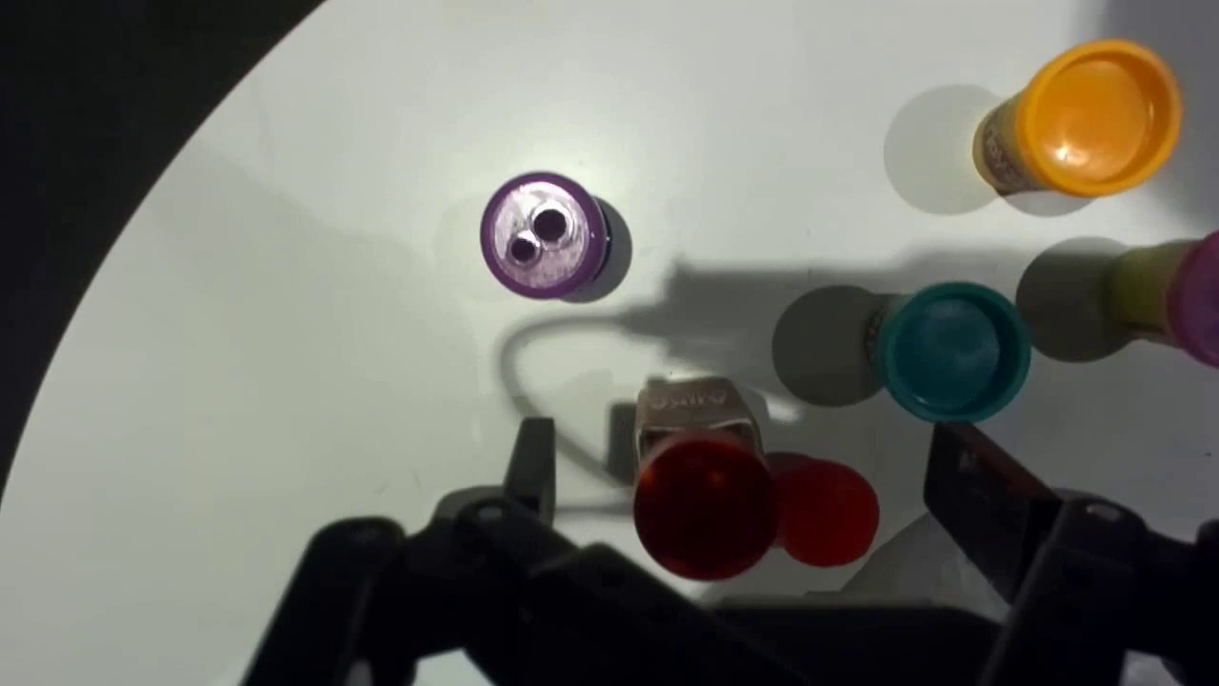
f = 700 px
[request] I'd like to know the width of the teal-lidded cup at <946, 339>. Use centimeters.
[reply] about 5 cm
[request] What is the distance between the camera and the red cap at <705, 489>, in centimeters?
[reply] about 20 cm
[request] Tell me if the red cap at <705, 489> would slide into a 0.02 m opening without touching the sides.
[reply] no
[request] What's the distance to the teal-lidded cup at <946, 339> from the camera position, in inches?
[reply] about 10 in
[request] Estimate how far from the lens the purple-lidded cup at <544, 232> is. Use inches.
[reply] about 10 in
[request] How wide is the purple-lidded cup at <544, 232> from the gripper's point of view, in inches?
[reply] about 2 in
